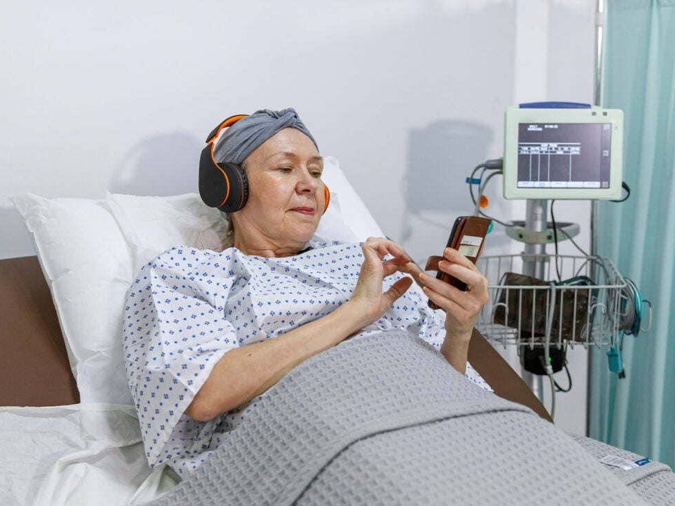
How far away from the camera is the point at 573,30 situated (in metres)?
2.32

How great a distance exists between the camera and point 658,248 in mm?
1905

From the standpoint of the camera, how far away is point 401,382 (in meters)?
1.02

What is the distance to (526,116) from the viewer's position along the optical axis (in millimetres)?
1701

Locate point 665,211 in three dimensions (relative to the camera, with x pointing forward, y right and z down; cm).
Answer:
(186, 88, -11)

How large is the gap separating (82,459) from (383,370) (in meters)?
0.52

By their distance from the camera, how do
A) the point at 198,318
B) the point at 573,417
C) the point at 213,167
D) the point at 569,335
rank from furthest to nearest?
the point at 573,417 > the point at 569,335 > the point at 213,167 > the point at 198,318

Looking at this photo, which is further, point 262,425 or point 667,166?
point 667,166

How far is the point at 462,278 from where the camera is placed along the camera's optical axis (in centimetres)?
118

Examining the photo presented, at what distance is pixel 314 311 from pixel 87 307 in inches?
16.6

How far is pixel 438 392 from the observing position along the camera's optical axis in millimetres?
1017

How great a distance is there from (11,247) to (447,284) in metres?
1.02

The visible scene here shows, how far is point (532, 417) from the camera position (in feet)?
3.29

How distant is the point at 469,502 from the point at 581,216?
5.92 feet

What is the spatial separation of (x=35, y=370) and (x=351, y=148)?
1.10 metres

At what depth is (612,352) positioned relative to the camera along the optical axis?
173 centimetres

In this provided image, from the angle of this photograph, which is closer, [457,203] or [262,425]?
[262,425]

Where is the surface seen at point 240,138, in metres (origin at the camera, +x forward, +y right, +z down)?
(1.43, -0.19, -0.23)

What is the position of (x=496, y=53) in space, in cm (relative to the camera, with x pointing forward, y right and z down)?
(226, 51, -64)

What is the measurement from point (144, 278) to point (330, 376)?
450mm

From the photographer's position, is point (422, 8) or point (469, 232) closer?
point (469, 232)

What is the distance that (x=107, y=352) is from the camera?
130cm

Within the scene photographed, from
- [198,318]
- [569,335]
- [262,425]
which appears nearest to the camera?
[262,425]
